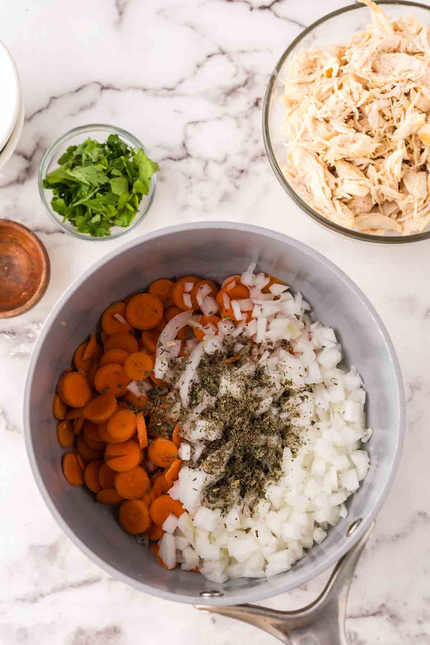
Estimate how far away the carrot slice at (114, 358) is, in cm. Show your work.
Endpoints: (101, 357), (127, 357)
Real size ≈ 1.9 cm
Size in pixels = 127 - 101 = 26 px
Focal length ≈ 830 px
Depth = focal length · real size / size in pixels = 830 · 1.9 / 26 = 60.7 cm
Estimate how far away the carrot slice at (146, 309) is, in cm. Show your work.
Endpoints: (125, 311), (163, 311)
Real size ≈ 2.7 cm
Size in pixels = 163 - 125 = 38 px
Depth = focal length · real size / size in pixels = 830 · 2.7 / 38 = 59.0 cm
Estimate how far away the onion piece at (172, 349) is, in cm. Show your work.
Endpoints: (182, 312), (155, 378)
Real size ≈ 5.1 cm
Size in pixels = √((182 - 155)² + (378 - 312)²) = 71 px
Depth = focal length · real size / size in pixels = 830 · 5.1 / 71 = 59.6 cm
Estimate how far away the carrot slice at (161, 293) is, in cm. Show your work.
Endpoints: (164, 278), (164, 309)
Real size ≈ 2.3 cm
Size in pixels = 309 - 278 = 31 px
Depth = focal length · real size / size in pixels = 830 · 2.3 / 31 = 61.6 cm
